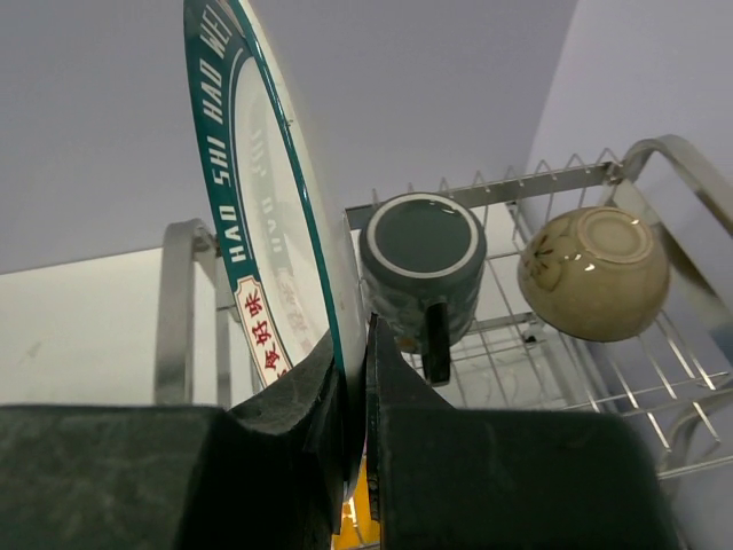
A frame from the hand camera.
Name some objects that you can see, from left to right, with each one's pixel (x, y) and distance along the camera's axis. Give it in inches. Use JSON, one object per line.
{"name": "dark green mug", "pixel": [423, 254], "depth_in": 11.1}
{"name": "brown ceramic bowl", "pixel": [598, 274], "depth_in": 12.3}
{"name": "metal dish rack", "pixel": [714, 334], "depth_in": 13.0}

